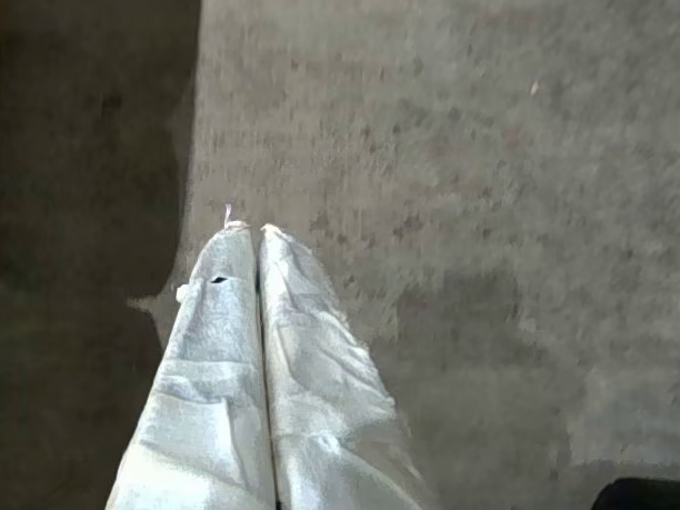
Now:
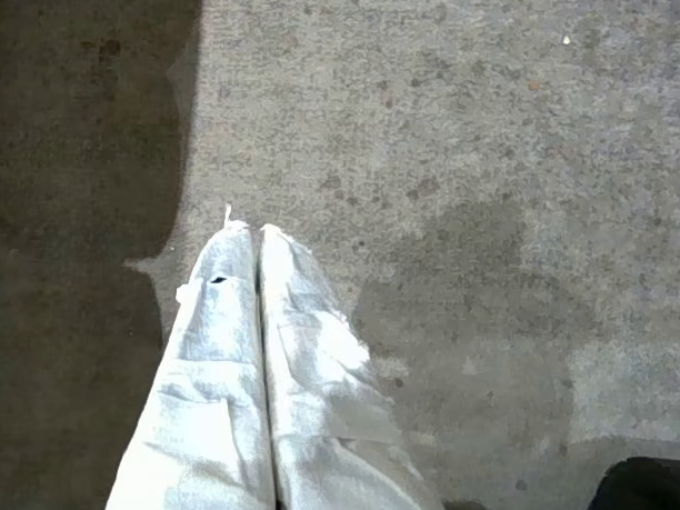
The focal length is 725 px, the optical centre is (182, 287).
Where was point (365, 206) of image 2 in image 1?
[353, 244]
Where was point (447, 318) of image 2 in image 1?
[435, 349]
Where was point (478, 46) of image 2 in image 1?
[453, 95]
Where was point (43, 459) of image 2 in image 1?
[50, 494]
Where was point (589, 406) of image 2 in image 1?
[577, 431]
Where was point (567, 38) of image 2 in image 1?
[534, 87]
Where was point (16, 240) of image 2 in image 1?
[23, 282]
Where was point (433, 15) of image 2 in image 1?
[410, 68]
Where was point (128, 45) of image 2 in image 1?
[128, 99]
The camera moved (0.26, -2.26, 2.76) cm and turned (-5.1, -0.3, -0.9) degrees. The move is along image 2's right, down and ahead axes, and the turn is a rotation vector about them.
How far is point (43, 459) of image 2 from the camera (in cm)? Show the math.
Same point in image 1: (50, 494)
Lens distortion: small
Without the rotation = (50, 494) rotated by (5.1, 0.3, 0.9) degrees = (54, 424)
Shift in y = 424 - 459 = -35 px
Pixels from centre = 424 - 287 = 137 px
Depth = (focal length · move down - pixels from centre · move ahead) / shift = (725 · (-2.26) - 137 · 2.76) / (-35) = (-1638.5 - 378.12) / (-35) = -2016.62 / (-35) = 57.6 cm
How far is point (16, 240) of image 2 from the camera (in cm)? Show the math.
Same point in image 1: (23, 282)
Lens distortion: small
Without the rotation = (23, 282) rotated by (5.1, 0.3, 0.9) degrees = (27, 215)
Shift in y = 215 - 240 = -25 px
Pixels from centre = 215 - 287 = -72 px
Depth = (focal length · move down - pixels from centre · move ahead) / shift = (725 · (-2.26) - (-72) · 2.76) / (-25) = (-1638.5 - (-198.72)) / (-25) = -1439.78 / (-25) = 57.6 cm
